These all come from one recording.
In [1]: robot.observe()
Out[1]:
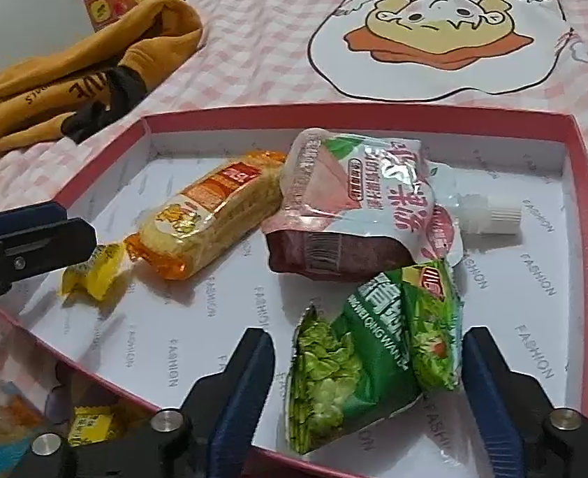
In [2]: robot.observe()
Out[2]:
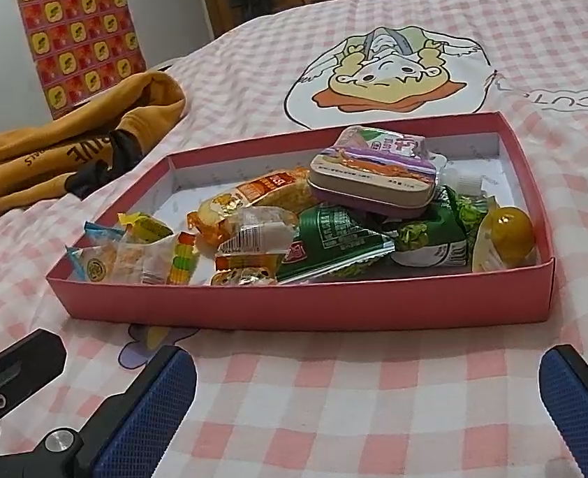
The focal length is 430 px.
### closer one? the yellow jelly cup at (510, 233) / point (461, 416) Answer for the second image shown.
Point (461, 416).

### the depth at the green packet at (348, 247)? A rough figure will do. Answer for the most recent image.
19 cm.

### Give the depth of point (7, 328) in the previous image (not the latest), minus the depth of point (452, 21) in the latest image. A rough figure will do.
-38 cm.

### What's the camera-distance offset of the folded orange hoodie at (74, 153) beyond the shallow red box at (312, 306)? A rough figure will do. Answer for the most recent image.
39 cm.

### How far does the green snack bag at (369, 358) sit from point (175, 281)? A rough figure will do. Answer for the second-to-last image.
12 cm.

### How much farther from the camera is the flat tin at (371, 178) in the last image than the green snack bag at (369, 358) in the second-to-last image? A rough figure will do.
8 cm.

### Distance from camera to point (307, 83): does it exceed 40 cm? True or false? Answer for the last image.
True.

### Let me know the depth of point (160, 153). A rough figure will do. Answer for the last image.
51 cm.

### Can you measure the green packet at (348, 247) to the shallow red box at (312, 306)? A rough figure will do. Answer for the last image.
3 cm.

